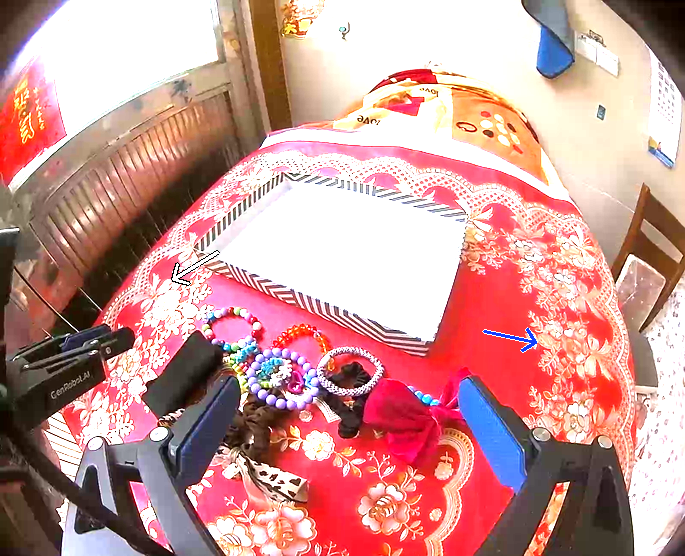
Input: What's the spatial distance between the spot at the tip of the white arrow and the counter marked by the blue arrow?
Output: The segment joining the spot at the tip of the white arrow and the counter marked by the blue arrow has a length of 50.3 cm.
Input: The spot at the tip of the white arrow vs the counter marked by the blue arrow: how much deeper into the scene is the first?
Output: The spot at the tip of the white arrow is farther from the camera than the counter marked by the blue arrow by 9.1 cm.
